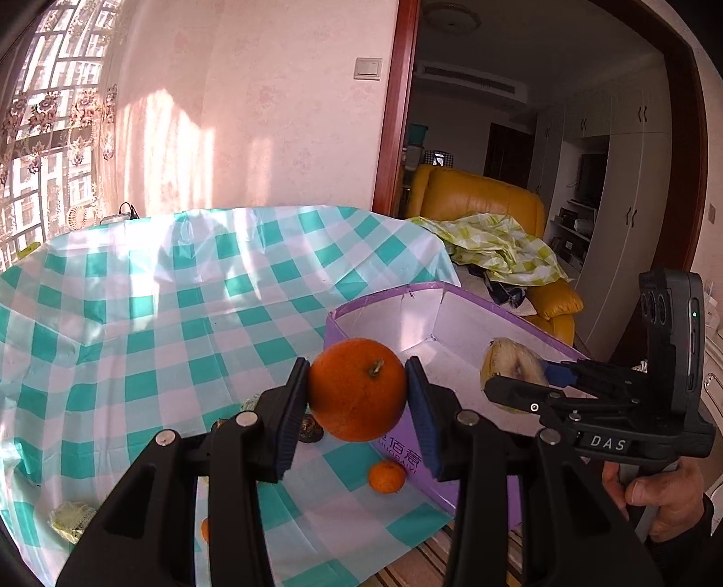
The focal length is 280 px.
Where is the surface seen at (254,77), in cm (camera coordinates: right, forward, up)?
(-40.4, 78.3, 81.9)

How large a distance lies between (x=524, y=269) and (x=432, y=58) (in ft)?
12.651

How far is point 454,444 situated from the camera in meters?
0.069

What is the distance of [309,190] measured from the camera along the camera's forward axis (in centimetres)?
94.2

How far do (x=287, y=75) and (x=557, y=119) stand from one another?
325.6 cm

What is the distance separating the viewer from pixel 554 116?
233.2 cm

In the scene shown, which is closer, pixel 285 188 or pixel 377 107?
pixel 377 107

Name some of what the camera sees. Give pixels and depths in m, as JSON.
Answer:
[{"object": "teal checked tablecloth", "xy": [177, 292], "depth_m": 0.511}, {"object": "purple-rimmed box", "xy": [379, 301], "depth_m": 0.412}, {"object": "yellow armchair", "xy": [489, 196], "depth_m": 1.371}]

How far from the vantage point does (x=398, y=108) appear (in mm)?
750

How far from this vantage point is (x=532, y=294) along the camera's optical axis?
1128 mm

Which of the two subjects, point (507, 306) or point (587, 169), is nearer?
point (507, 306)

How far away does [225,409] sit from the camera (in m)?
0.306

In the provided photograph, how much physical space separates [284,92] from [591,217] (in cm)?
277.7

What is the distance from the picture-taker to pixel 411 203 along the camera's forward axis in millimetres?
1536

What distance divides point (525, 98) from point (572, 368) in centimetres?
463.7

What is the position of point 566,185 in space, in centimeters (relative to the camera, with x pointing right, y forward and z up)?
(229.0, 237.4, 121.4)

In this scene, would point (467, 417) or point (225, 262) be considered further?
point (225, 262)

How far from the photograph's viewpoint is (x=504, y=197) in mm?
1364
